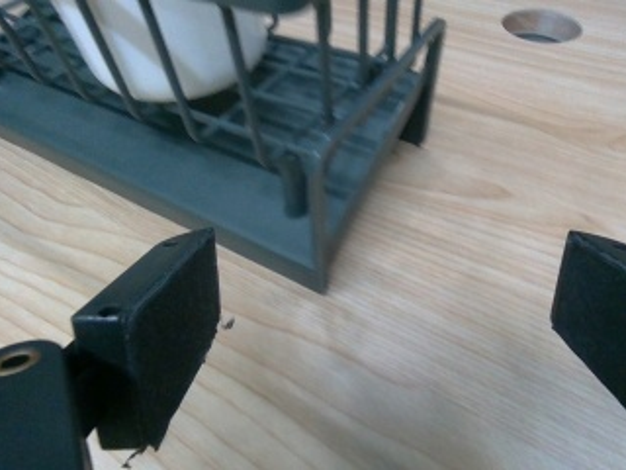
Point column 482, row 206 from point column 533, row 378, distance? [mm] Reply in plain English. Straight-line distance, point column 482, row 206 to point column 533, row 378: 72 millimeters.
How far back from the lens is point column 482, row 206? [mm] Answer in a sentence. The depth of point column 482, row 206 is 171 millimeters.
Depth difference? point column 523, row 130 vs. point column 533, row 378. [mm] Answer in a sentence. Measured from the camera, point column 523, row 130 sits behind point column 533, row 378 by 75 millimeters.
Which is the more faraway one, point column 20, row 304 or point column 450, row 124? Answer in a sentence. Of point column 20, row 304 and point column 450, row 124, the one with the larger depth is point column 450, row 124.
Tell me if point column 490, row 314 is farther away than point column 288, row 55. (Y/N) N.
